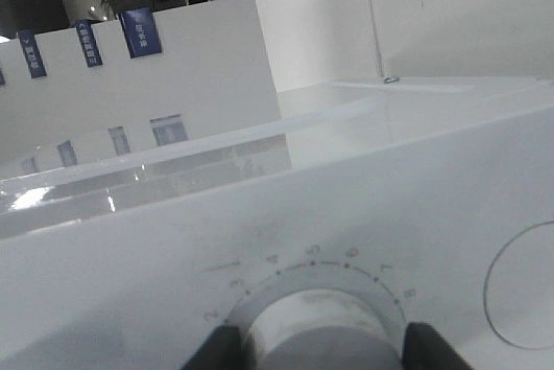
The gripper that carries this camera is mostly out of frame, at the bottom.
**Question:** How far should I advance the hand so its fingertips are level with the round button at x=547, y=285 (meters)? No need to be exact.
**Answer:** 0.02

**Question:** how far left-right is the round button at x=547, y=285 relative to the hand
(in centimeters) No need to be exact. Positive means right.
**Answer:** 6

